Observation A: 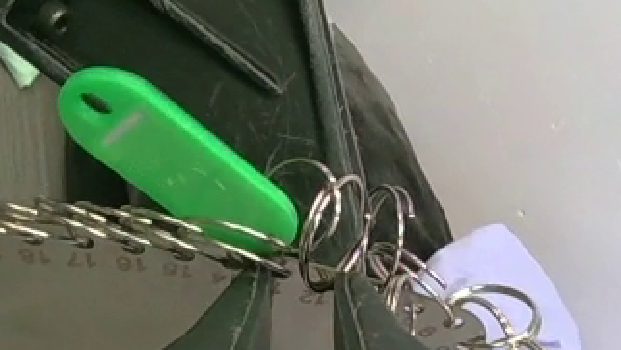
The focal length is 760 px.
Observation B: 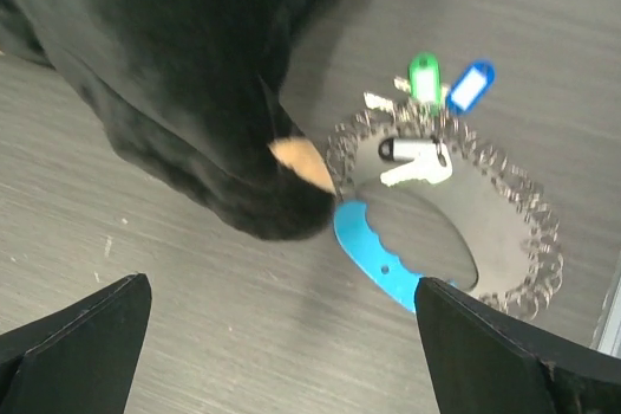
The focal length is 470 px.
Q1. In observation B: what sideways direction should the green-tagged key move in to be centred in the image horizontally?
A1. left

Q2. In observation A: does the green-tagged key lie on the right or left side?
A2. left

